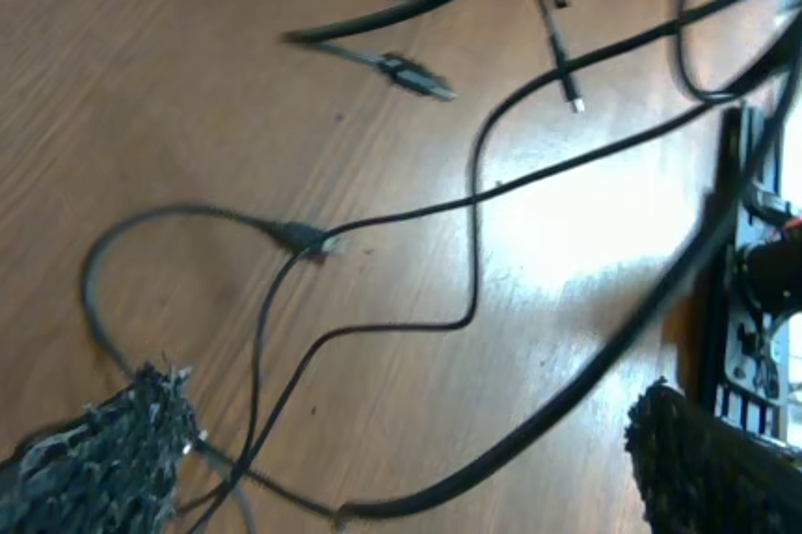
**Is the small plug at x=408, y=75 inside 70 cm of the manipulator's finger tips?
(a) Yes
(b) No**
(a)

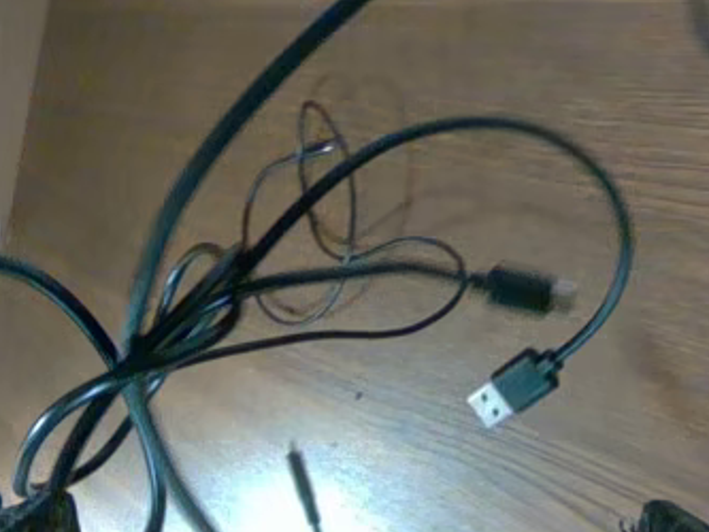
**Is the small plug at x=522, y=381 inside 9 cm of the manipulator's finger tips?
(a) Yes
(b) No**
(b)

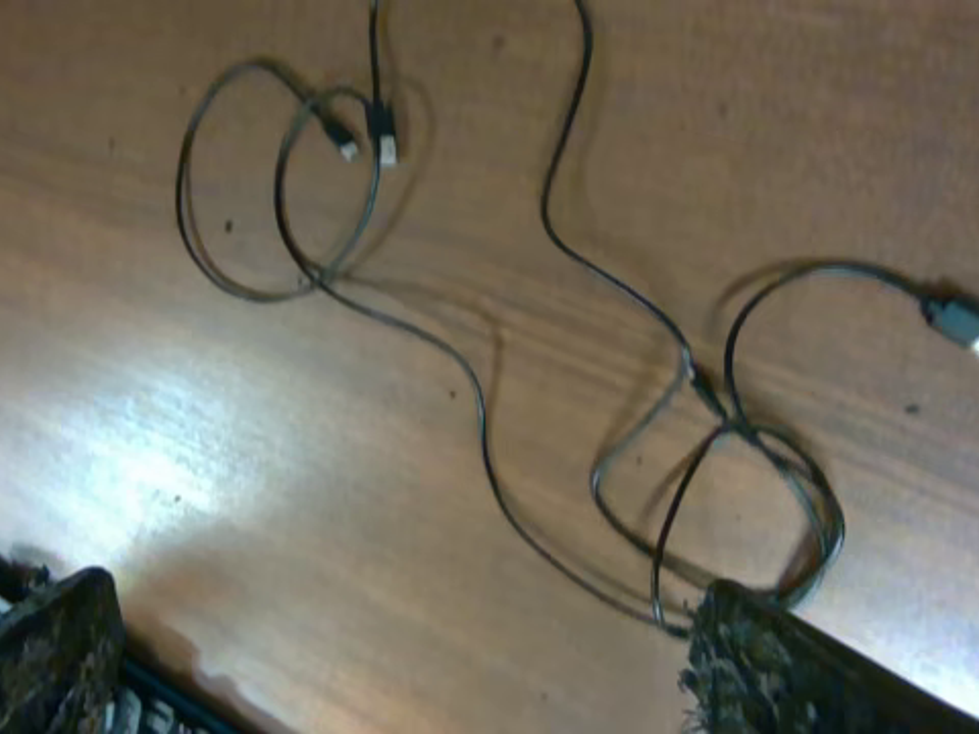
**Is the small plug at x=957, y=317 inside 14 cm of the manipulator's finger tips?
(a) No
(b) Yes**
(a)

